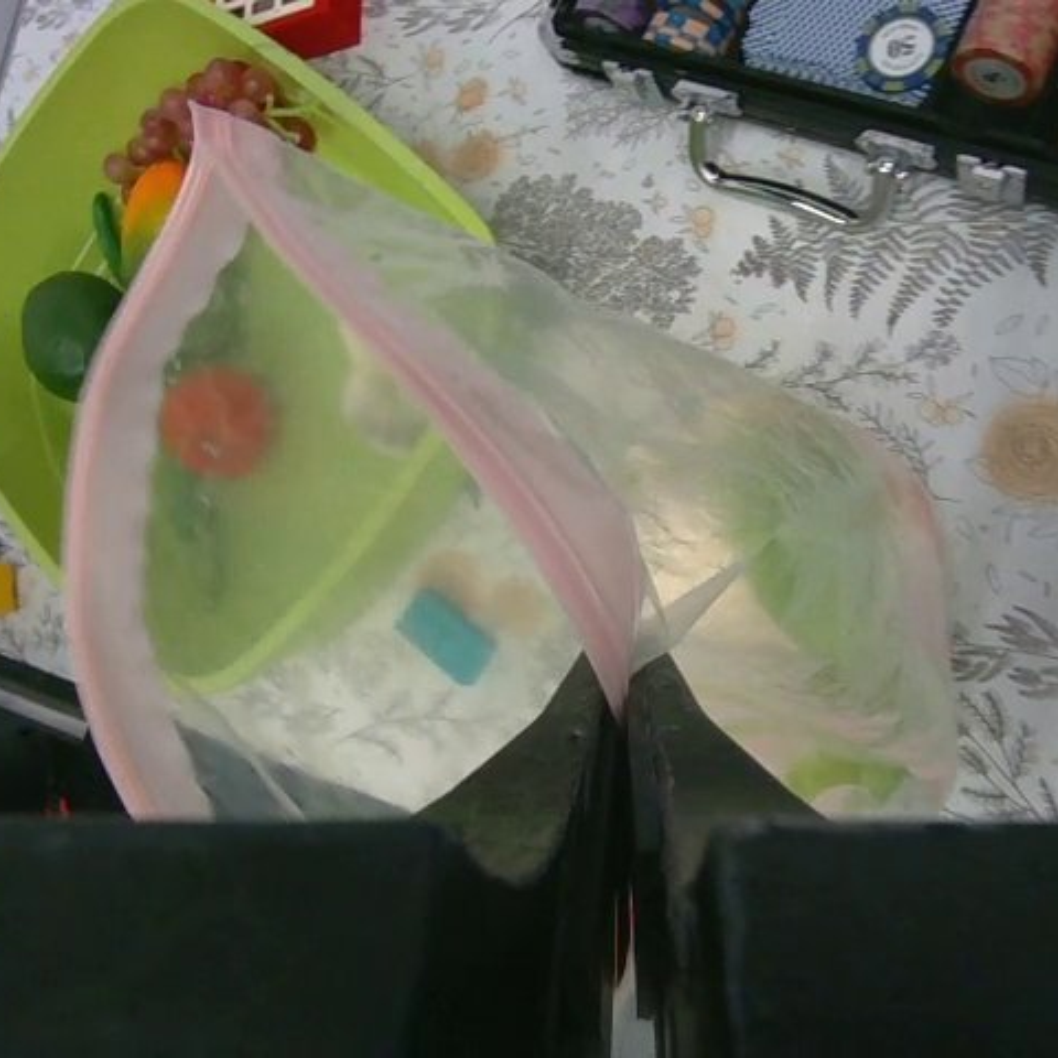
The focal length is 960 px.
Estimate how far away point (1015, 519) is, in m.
0.402
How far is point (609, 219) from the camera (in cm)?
48.9
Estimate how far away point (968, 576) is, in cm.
40.5
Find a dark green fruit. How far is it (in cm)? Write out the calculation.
Location: (73, 303)
Opposite edges: (37, 379), (83, 274)
Size in the image = √((83 − 37)² + (379 − 274)²) = 115 px
True size ≈ 6.6 cm
Distance from the camera = focal length × true size ÷ size in the image = 960 × 6.6 ÷ 115 = 55.1 cm
